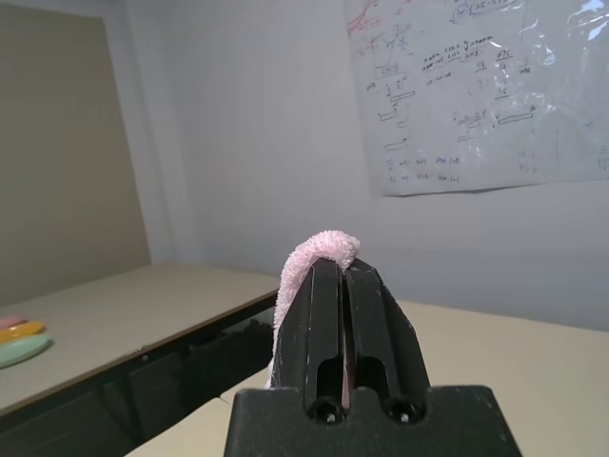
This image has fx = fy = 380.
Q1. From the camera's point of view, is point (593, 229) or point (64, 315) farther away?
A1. Point (64, 315).

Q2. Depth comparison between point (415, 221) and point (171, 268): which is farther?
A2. Point (171, 268).

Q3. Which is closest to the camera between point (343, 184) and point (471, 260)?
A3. Point (471, 260).

